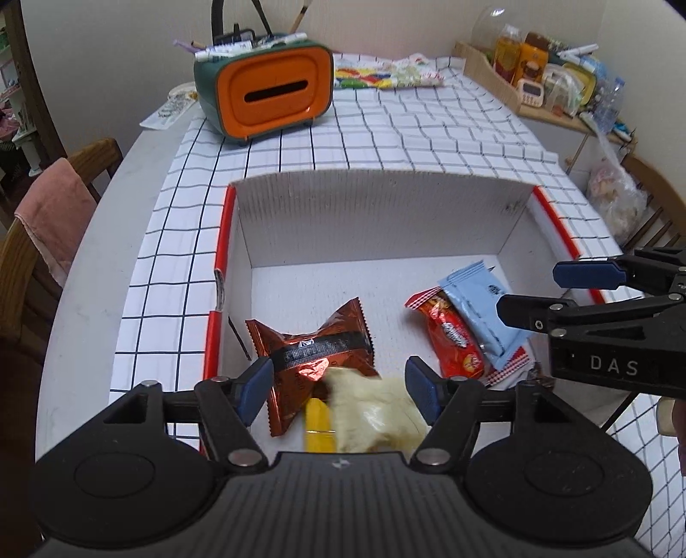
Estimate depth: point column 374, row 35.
66.1 cm
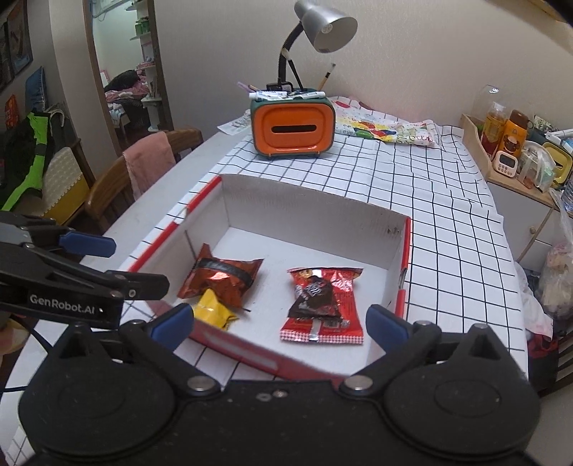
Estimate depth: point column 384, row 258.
36.4 cm
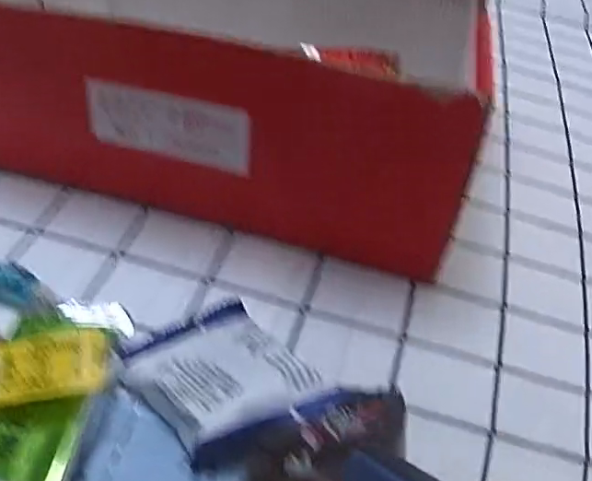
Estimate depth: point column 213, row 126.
30.1 cm
